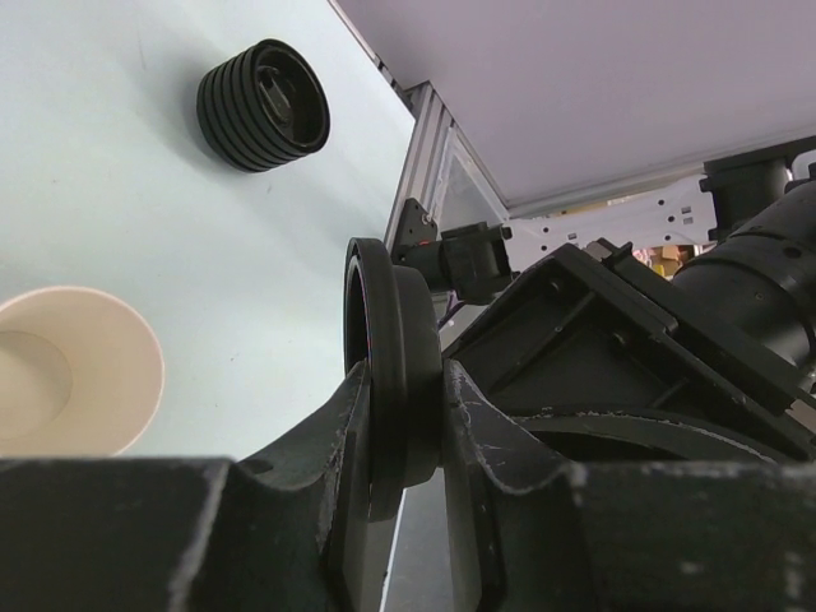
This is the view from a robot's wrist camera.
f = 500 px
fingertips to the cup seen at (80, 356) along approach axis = 88 mm.
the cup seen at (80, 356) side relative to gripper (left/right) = Left.
